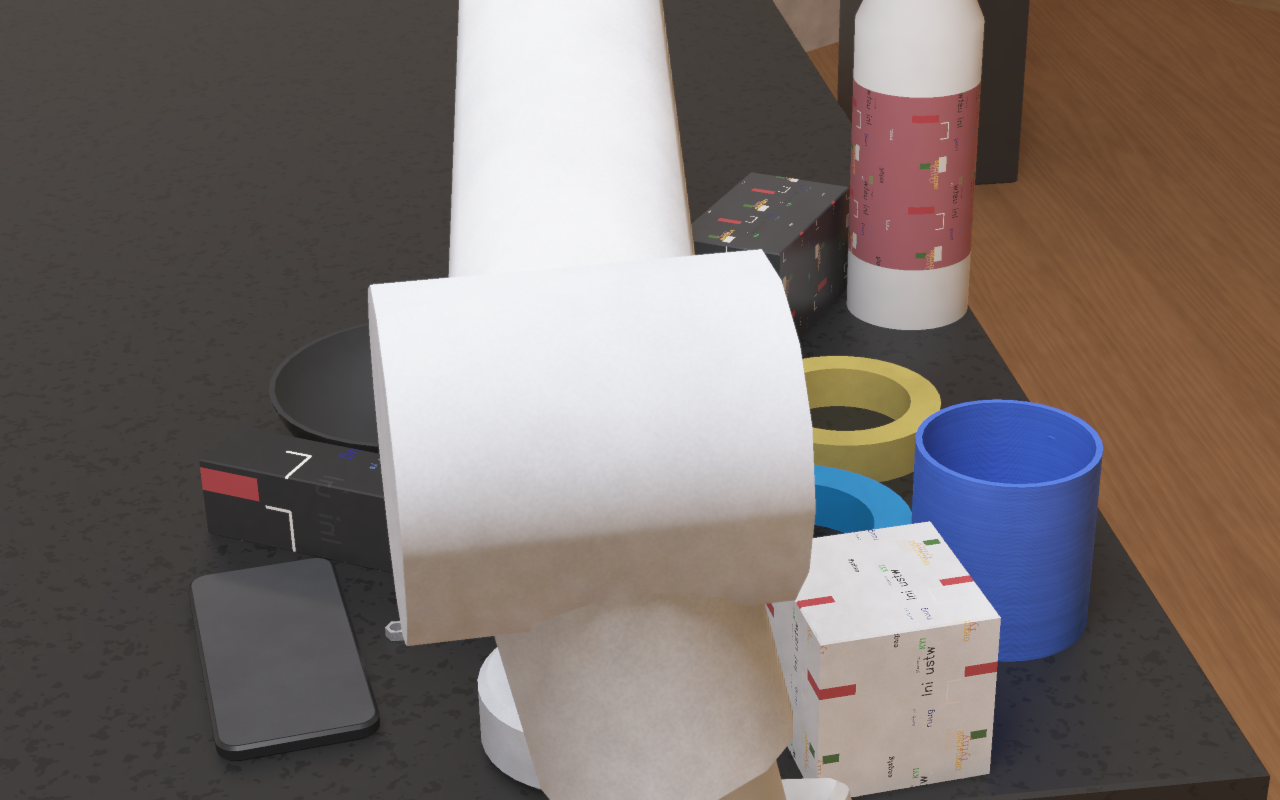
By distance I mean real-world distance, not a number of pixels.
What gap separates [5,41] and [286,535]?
957 millimetres

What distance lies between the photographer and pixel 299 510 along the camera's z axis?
106.2cm

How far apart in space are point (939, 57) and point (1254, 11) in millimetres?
3865

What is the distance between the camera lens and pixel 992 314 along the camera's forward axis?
338.3 centimetres

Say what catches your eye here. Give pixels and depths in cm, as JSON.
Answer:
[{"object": "mug", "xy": [1015, 523], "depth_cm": 94.4}, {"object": "nut", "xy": [394, 631], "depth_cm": 100.0}]

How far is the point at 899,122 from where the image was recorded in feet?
4.07

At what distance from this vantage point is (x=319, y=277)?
1.39 metres

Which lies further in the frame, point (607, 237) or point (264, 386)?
point (264, 386)

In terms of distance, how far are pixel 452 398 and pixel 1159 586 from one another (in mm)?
2383

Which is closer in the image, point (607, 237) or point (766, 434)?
point (766, 434)

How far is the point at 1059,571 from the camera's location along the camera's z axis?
0.96m

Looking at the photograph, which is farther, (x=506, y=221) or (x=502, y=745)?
(x=502, y=745)

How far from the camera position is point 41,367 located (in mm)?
1273

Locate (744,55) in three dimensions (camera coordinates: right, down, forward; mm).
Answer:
(89, -293, 1790)

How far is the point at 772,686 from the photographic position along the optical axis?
1.396ft

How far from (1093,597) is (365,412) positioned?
16.73 inches

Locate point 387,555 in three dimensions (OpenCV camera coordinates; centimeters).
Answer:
(-12.6, 7.8, 105.1)

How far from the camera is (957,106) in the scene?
124.0cm
